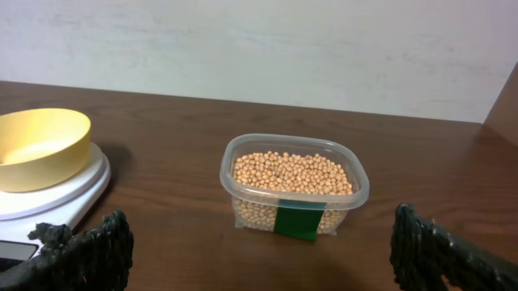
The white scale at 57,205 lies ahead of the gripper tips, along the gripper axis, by 14.8 cm.
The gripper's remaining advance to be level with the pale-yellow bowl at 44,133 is 22.6 cm.
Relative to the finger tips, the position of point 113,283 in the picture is lower.
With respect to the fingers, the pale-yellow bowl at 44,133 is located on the left.
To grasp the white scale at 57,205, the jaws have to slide left.
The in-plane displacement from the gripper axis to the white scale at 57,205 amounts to 21.0 cm to the left and 10.1 cm down.
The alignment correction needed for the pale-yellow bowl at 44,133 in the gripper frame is 26.6 cm to the left and 5.1 cm down.
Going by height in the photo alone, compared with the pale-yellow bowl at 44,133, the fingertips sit lower.
